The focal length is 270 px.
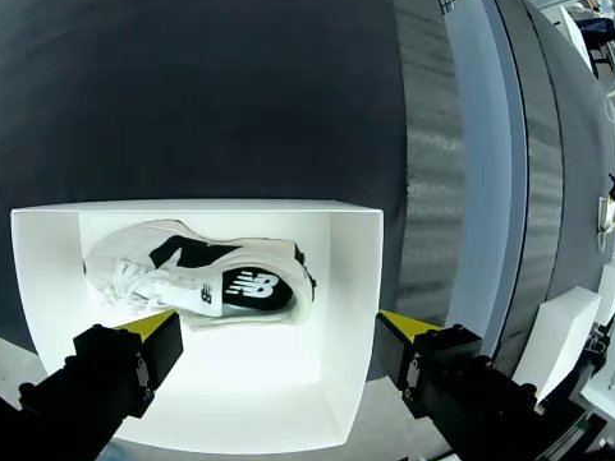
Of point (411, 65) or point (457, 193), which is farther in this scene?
point (457, 193)

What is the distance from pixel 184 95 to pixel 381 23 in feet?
1.09

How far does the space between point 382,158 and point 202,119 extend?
253 millimetres

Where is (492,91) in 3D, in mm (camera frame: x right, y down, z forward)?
(420, -292, 432)

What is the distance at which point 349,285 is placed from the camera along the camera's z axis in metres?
0.30

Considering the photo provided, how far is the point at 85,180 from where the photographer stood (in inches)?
11.10

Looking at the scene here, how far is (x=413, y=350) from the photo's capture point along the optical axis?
7.8 centimetres

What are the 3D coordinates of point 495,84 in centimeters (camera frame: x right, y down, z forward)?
(44.2, -31.6, 43.8)

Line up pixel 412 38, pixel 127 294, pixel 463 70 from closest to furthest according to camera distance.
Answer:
pixel 127 294
pixel 412 38
pixel 463 70

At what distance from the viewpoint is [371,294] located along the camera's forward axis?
24.3cm

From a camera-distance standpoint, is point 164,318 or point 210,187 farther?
point 210,187

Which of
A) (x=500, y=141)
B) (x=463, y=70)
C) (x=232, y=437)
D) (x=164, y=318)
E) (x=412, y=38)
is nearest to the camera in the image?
(x=164, y=318)

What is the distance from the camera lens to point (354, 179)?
36.2 cm

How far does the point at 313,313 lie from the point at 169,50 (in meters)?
0.43

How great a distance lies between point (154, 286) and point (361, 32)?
449mm

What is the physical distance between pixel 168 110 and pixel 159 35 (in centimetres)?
13.0

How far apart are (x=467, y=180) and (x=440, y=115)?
0.12 meters

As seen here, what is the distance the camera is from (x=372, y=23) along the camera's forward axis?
33.1cm

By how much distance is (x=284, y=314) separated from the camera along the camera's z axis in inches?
11.51

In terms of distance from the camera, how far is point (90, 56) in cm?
24.7

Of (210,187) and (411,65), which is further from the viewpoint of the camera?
(411,65)

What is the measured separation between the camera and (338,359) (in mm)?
332

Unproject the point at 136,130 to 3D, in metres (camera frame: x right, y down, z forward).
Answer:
(-0.227, -0.132, 0.290)
